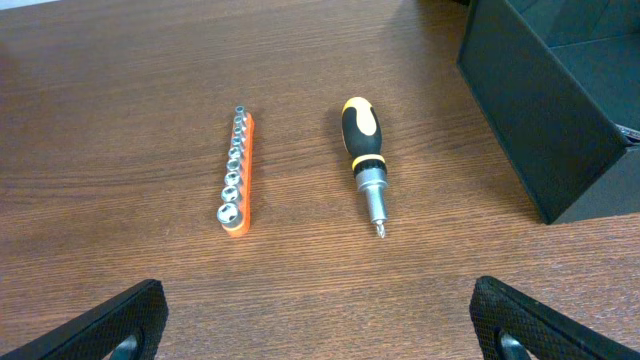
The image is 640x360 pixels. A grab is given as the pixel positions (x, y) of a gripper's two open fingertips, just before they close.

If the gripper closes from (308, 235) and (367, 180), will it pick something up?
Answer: No

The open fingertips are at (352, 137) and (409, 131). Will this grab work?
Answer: No

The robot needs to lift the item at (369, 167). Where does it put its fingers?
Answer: [[337, 171], [398, 164]]

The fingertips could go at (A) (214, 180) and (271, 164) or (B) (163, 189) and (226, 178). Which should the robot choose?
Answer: A

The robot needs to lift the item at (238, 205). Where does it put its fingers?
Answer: [[222, 171], [263, 165]]

